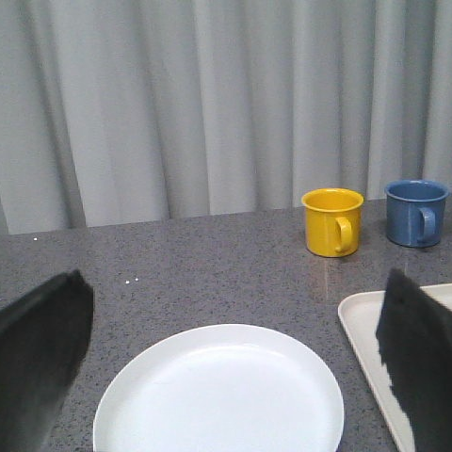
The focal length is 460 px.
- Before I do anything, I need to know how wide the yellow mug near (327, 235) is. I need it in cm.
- 6.7 cm
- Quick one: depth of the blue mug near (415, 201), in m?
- 0.559 m
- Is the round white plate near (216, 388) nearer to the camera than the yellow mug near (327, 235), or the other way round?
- the round white plate
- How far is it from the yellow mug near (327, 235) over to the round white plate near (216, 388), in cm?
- 24.6 cm
